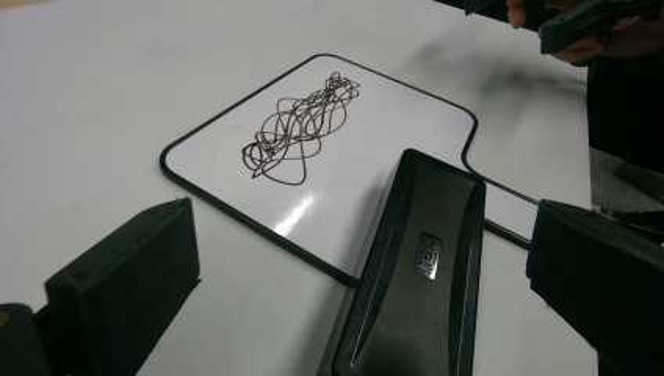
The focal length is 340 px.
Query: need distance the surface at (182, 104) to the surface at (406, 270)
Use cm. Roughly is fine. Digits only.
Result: 20
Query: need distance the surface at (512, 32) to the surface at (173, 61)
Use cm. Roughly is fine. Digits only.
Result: 45
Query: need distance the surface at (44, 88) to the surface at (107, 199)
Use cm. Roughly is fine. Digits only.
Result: 13
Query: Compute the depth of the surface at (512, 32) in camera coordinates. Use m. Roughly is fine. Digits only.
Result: 0.47
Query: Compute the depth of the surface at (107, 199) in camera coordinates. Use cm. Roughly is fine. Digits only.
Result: 18
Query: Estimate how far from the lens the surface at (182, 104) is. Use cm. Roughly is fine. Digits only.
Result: 25
